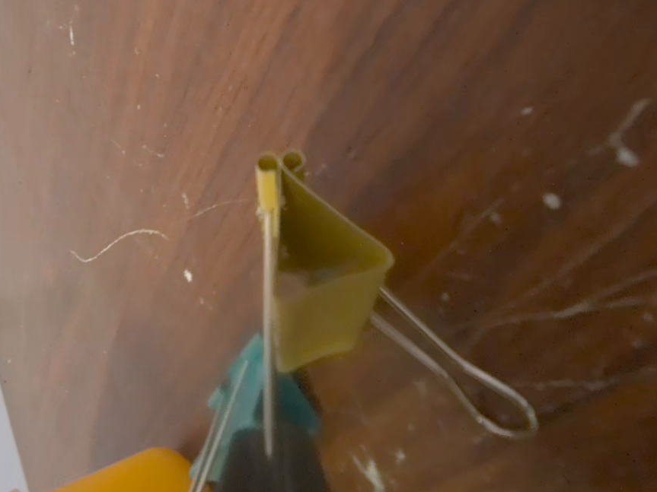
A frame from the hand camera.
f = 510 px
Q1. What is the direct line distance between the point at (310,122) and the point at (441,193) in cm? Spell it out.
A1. four centimetres

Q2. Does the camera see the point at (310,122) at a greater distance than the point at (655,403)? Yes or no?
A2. yes

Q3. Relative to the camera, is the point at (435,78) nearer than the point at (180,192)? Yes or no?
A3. yes

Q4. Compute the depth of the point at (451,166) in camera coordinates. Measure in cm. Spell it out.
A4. ten centimetres

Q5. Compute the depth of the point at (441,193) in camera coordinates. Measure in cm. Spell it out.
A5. ten centimetres

